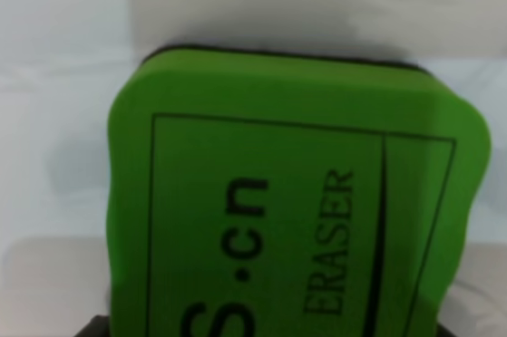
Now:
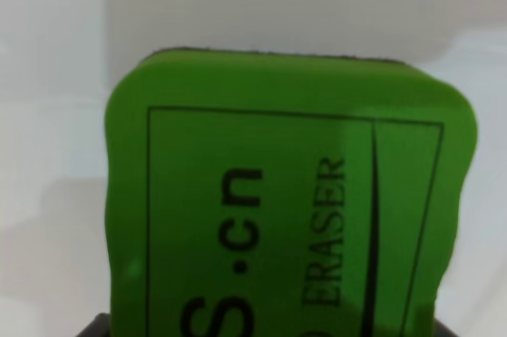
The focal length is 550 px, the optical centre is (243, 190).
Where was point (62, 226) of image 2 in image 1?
out of view
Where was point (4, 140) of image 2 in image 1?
out of view
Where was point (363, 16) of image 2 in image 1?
out of view
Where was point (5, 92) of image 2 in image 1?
out of view
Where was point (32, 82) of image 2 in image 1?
out of view
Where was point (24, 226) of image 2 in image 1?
out of view
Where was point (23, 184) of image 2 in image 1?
out of view
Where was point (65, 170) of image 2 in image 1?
out of view
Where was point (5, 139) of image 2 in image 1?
out of view
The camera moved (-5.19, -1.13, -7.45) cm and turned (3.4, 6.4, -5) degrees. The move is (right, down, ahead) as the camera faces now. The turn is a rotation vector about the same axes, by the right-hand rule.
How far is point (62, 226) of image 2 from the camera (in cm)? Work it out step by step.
Same point in image 1: out of view, so can't triangulate
Depth ≈ 20.8 cm
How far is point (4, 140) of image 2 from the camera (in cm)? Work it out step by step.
Same point in image 1: out of view, so can't triangulate
Depth ≈ 19.4 cm
